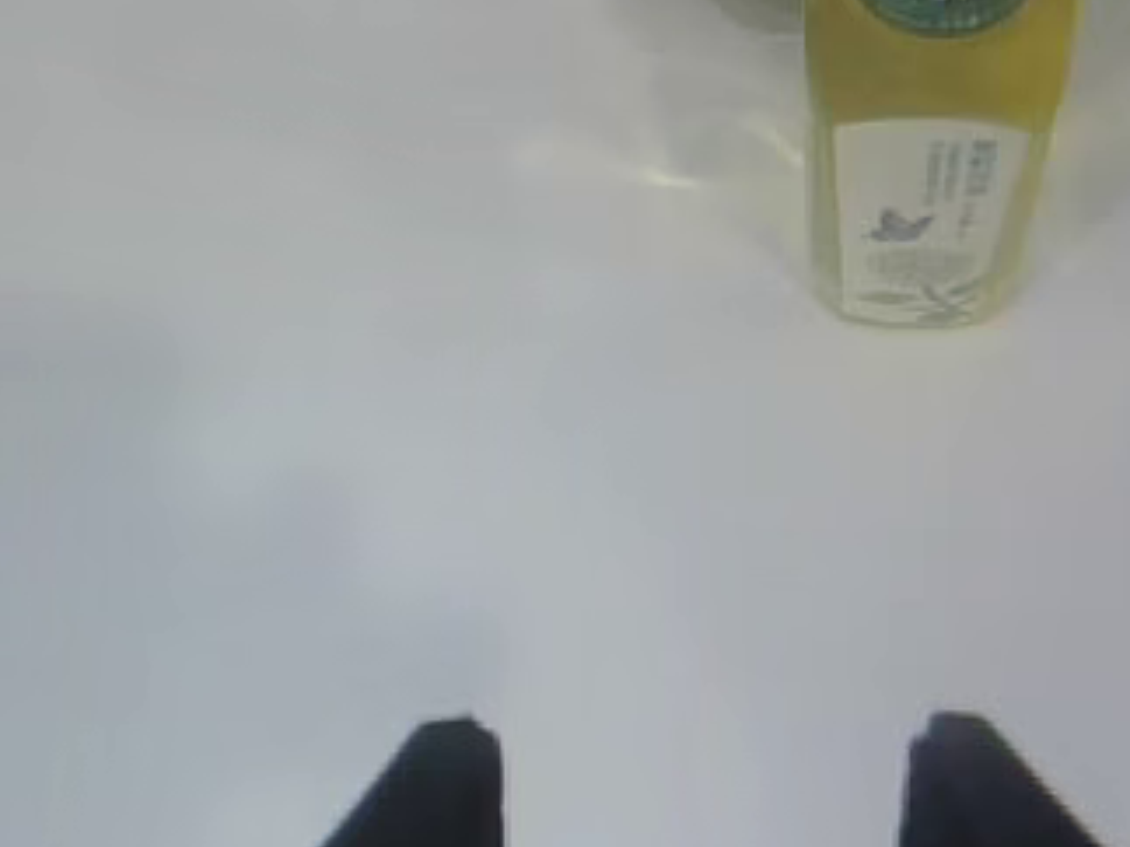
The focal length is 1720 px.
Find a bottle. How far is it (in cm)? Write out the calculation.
Position in the image: (939, 5)
Opposite edges: (806, 10), (1075, 10)
Apparent size = 1075 - 806 = 269 px
Real size ~ 5.9 cm
Distance = focal length * real size / apparent size = 1720 * 5.9 / 269 = 37.7 cm
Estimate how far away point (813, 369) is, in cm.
49.5
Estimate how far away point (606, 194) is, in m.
0.521
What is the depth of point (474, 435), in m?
0.498
